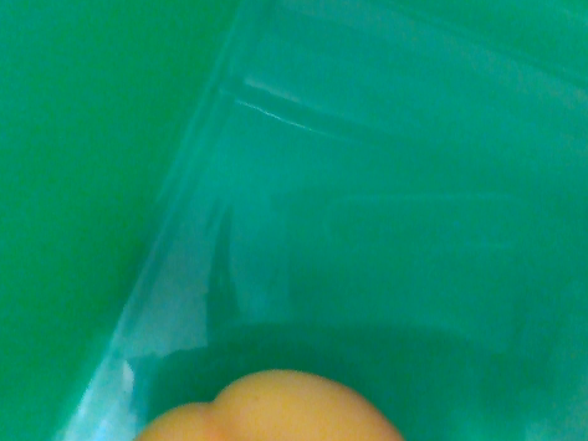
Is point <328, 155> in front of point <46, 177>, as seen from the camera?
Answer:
no
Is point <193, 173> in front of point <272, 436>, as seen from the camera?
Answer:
no
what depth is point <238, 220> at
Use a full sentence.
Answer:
Point <238, 220> lies at roughly 17.3cm from the camera.
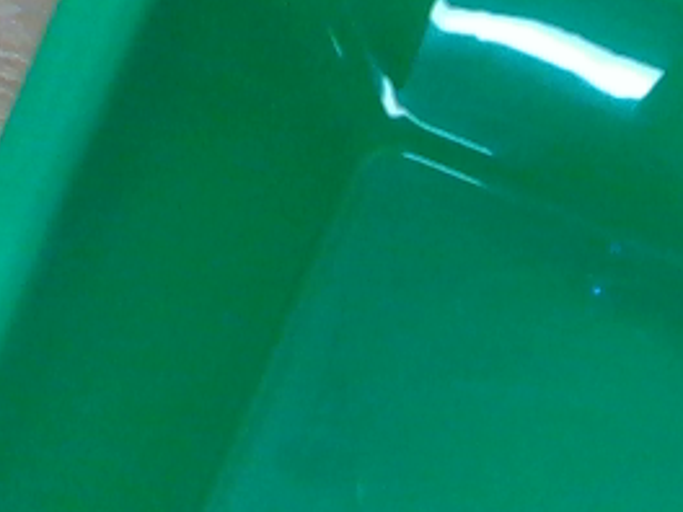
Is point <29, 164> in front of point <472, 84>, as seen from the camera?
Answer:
yes
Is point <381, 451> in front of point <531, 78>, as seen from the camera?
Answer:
no
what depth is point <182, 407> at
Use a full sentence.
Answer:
Point <182, 407> lies at roughly 29.6cm from the camera.
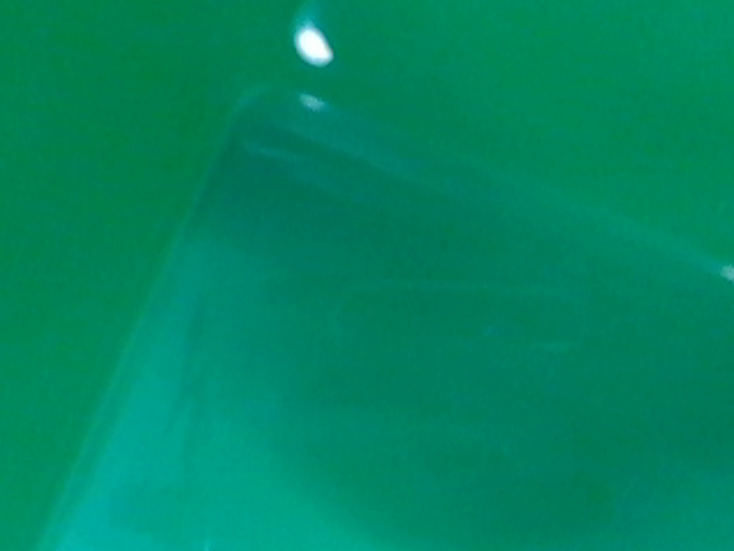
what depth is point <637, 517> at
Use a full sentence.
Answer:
Point <637, 517> lies at roughly 25.0cm from the camera.
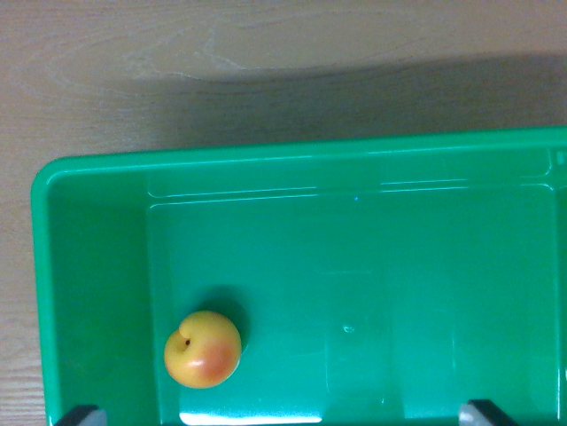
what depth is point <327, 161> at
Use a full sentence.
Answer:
Point <327, 161> lies at roughly 34.2cm from the camera.
